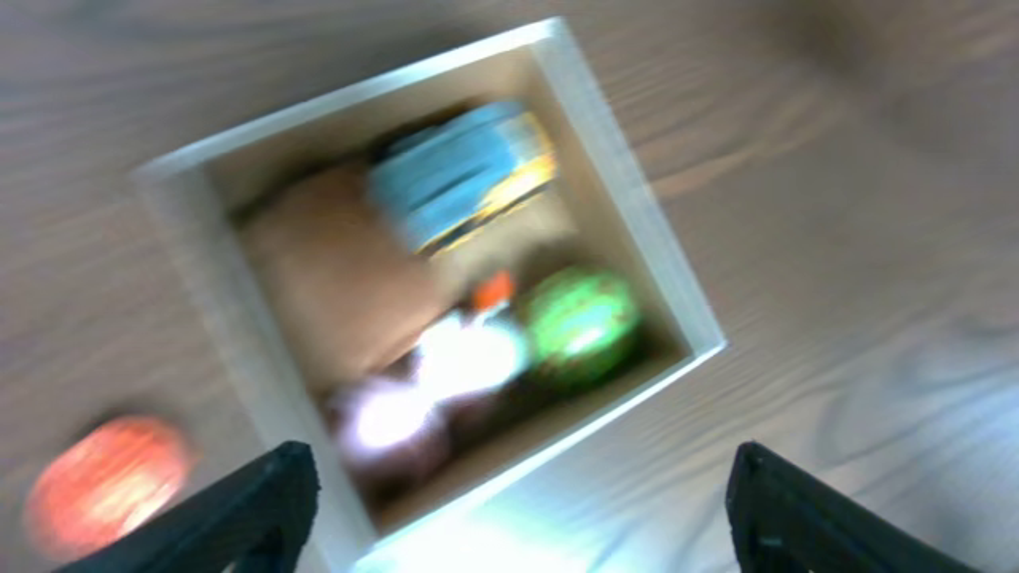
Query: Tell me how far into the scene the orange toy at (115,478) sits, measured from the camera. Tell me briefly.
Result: It's 25.6 cm away.
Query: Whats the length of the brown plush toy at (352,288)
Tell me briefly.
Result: I'd say 9.8 cm.
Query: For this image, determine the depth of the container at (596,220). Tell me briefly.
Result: The camera is 28.5 cm from the container at (596,220).
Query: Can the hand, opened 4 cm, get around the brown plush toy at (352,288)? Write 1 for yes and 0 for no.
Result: 0
